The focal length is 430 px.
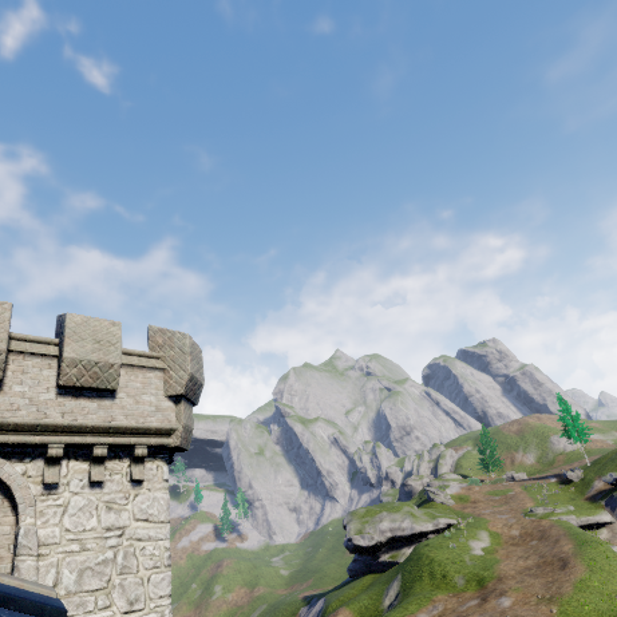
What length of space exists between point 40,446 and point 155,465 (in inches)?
112

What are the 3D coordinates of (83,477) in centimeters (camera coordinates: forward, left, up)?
(947, 540, -408)

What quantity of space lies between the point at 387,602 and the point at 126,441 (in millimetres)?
39141

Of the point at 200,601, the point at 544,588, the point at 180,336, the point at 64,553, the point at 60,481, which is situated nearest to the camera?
the point at 64,553

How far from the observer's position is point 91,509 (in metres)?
9.27

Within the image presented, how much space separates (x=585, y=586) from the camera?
29.6 meters

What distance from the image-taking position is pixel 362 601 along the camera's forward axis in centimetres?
4044

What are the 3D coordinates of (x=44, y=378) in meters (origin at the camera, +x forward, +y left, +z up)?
(9.49, 6.25, -1.69)

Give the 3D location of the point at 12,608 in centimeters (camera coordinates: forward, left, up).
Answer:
(428, 336, -342)

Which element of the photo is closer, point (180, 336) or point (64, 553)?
point (64, 553)

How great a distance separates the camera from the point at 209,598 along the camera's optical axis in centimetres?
7136

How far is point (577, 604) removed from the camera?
90.9 feet

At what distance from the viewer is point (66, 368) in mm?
9522

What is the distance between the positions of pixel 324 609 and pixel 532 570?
2396cm

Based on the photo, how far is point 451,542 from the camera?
41658mm

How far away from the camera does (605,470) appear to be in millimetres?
55805

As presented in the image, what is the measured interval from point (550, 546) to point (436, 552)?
950cm

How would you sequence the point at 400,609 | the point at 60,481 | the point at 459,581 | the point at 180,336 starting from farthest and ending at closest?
the point at 459,581 → the point at 400,609 → the point at 180,336 → the point at 60,481

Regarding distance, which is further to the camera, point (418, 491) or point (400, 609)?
point (418, 491)

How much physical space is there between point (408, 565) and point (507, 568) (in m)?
9.29

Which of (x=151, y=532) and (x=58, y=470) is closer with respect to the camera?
(x=58, y=470)

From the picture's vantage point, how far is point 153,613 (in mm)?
9109

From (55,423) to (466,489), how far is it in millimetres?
66606
